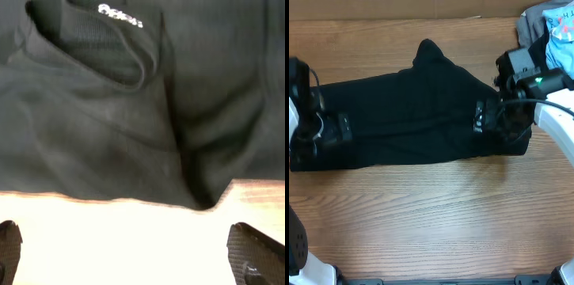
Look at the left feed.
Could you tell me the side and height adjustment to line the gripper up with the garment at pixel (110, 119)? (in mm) About 11 millimetres left and 6 millimetres up.
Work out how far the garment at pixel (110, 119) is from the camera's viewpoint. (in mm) Maybe 194 millimetres.
